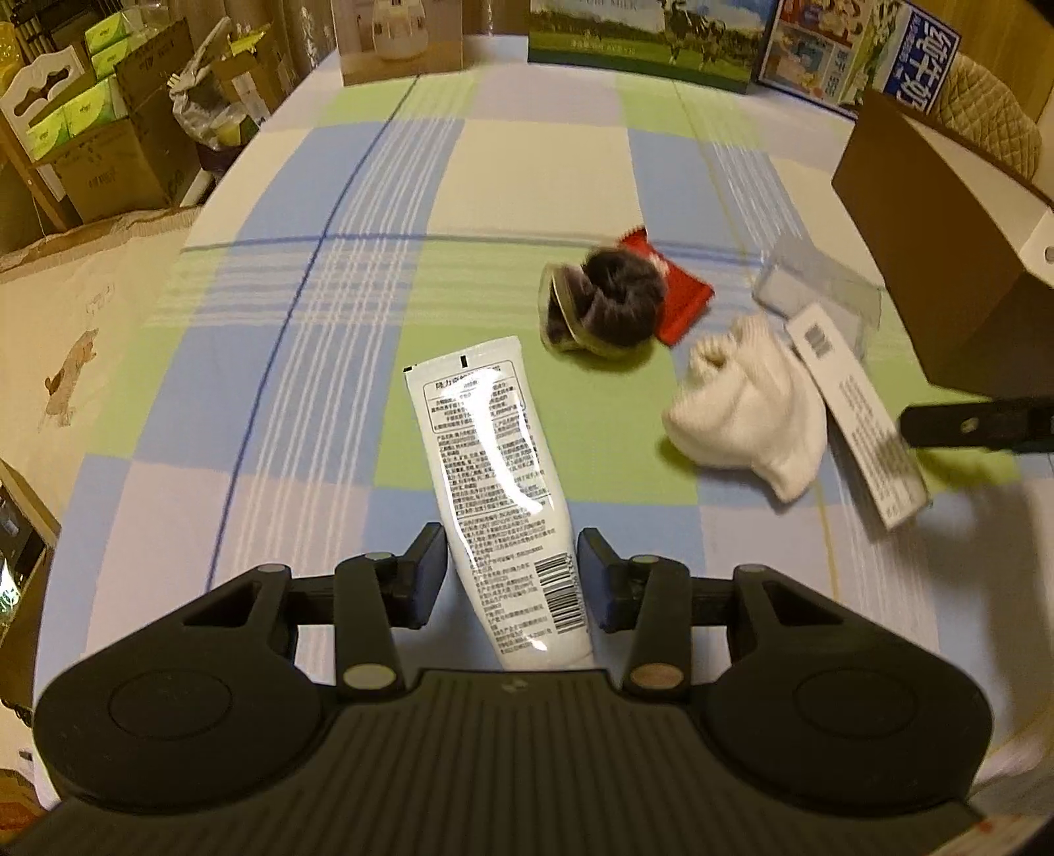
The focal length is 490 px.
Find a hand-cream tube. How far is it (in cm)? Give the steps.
Position in the image: (502, 509)
Endpoints: (446, 531), (563, 497)
Apparent span = √((563 - 446)² + (531 - 497)²) = 122 px
Actual span ≈ 3.8 cm
Depth = focal length · actual span / apparent span = 490 · 3.8 / 122 = 15.3 cm
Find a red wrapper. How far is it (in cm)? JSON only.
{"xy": [690, 295], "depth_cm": 25.9}
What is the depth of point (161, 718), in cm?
4.2
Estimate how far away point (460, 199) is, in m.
0.318
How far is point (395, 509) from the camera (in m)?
0.207
